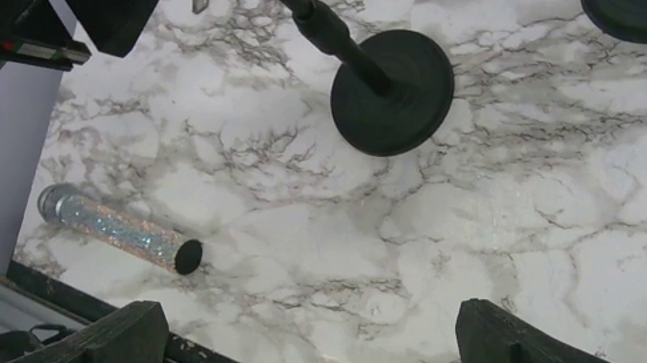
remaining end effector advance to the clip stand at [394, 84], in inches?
12.1in

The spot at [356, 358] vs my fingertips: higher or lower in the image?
lower

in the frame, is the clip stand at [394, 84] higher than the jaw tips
yes

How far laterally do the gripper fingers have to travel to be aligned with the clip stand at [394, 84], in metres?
0.062m to the right

